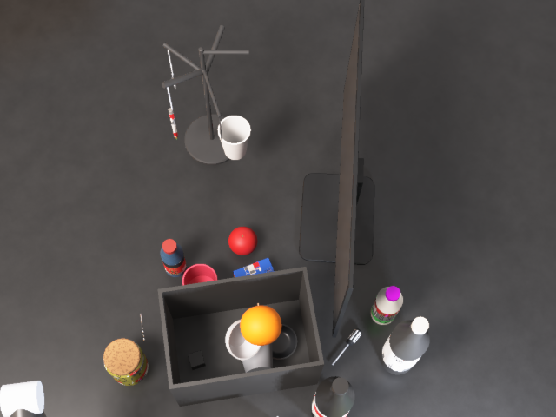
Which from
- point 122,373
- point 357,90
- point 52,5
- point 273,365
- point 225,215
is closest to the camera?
point 357,90

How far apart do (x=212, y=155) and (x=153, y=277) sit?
324 mm

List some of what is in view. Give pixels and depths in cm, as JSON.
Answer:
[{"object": "bottle", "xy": [405, 346], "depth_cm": 165.5}, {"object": "jar", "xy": [125, 361], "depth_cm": 172.8}]

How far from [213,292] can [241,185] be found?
0.354 m

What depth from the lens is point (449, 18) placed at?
218.8 centimetres

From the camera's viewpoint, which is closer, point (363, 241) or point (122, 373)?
point (122, 373)

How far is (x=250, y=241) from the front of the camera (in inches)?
74.63

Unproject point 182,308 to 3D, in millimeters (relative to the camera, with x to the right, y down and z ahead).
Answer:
(-204, 215, 1815)

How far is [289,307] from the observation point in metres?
1.895

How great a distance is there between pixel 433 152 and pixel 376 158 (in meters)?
0.141

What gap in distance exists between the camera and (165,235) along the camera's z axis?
1.956m

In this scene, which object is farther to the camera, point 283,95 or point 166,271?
point 283,95

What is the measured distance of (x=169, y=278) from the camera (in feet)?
6.293

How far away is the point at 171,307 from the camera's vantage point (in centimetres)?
178.8

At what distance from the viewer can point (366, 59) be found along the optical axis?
2139 mm

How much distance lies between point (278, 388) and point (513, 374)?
517 millimetres

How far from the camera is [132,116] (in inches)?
81.41

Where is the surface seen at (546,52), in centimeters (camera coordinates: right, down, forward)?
(68.5, -39.7, 215.6)
